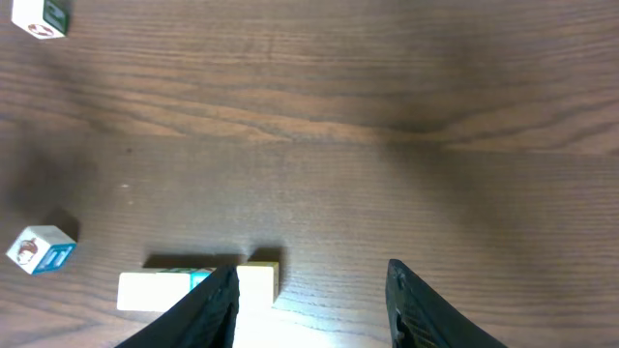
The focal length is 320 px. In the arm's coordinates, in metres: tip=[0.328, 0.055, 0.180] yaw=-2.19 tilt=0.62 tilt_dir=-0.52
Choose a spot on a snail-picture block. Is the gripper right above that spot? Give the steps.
Snail-picture block: at (40, 251)
Spot straight below the gripper: (323, 252)
Error right in the picture ≈ -0.244 m
Error up in the picture ≈ -0.001 m
Picture right, in the arm's axes = (cos(yaw), sin(yaw)) = (cos(-2.19), sin(-2.19)) = (-0.580, -0.814)
Picture up, in the arm's axes = (-sin(yaw), cos(yaw)) = (0.814, -0.580)
Move = error right × picture right + error up × picture up = -0.244 × (-0.580, -0.814) + (-0.001) × (0.814, -0.580) = (0.141, 0.199) m
New position = tip + move = (0.328, 0.055) + (0.141, 0.199) = (0.469, 0.254) m
Length of the move = √(0.141² + 0.199²) = 0.244 m
Lined up (within 0.02 m)? 0.244 ≥ 0.02, so no
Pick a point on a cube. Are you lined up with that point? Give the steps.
Cube: at (40, 15)
Spot straight below the gripper: (323, 252)
Error right in the picture ≈ -0.276 m
Error up in the picture ≈ 0.226 m
Picture right, in the arm's axes = (cos(yaw), sin(yaw)) = (cos(-2.19), sin(-2.19)) = (-0.580, -0.814)
Picture up, in the arm's axes = (-sin(yaw), cos(yaw)) = (0.814, -0.580)
Move = error right × picture right + error up × picture up = -0.276 × (-0.580, -0.814) + 0.226 × (0.814, -0.580) = (0.344, 0.094) m
New position = tip + move = (0.328, 0.055) + (0.344, 0.094) = (0.672, 0.149) m
Length of the move = √(0.344² + 0.094²) = 0.357 m
Lined up (within 0.02 m)? 0.357 ≥ 0.02, so no
